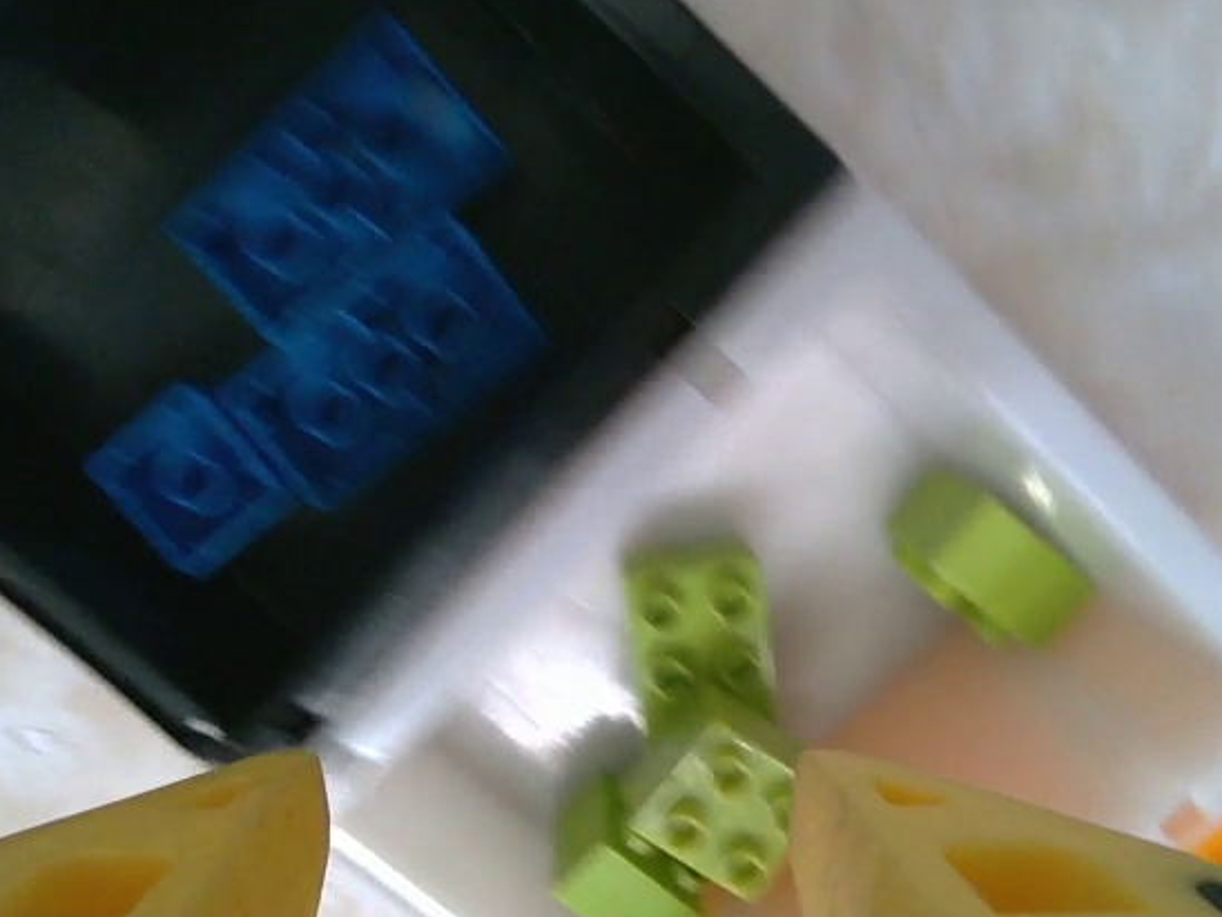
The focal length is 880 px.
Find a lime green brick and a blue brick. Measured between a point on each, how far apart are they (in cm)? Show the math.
Lime green brick: at (714, 782), depth ≈ 18.5 cm
Blue brick: at (179, 469), depth ≈ 19.5 cm
Difference across the image ≈ 13.5 cm
Depth difference = 19.5 - 18.5 = 1.0 cm
Total distance = √(difference across the image² + depth difference²) = √(13.5² + 1.0²) = 13.5 cm
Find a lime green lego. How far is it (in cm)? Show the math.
Location: (982, 563)
Opposite edges: (904, 497), (1060, 627)
Size in the image = √((1060 - 904)² + (627 - 497)²) = 203 px
Actual size ≈ 4.3 cm
Distance from the camera = focal length × actual size / size in the image = 880 × 4.3 / 203 = 18.6 cm
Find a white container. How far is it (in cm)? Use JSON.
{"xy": [852, 369], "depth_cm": 20.5}
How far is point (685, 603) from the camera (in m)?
0.197
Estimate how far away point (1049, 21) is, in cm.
19.1
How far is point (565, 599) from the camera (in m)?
0.222
